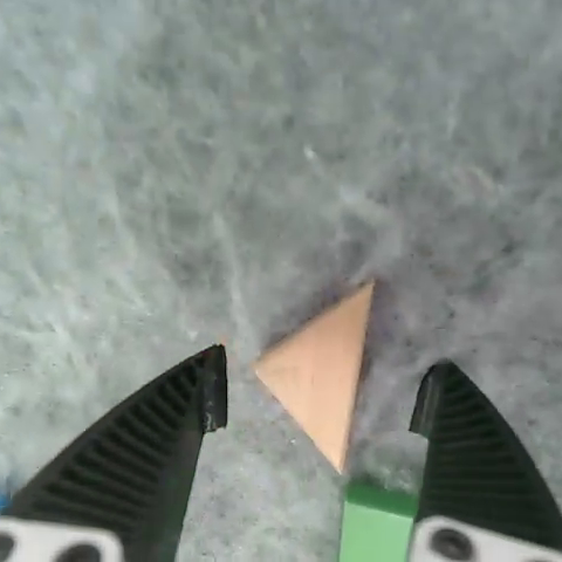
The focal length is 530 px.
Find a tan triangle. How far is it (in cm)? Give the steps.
Pixel: (322, 367)
Edges: (257, 360), (359, 377)
Apparent size = sqrt((359 - 257)^2 + (377 - 360)^2) = 103 px
Physical size ≈ 2.5 cm
Depth = focal length * physical size / apparent size = 530 * 2.5 / 103 = 12.9 cm
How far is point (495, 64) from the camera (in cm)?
10.3
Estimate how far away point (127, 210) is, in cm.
13.4
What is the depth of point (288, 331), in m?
0.13
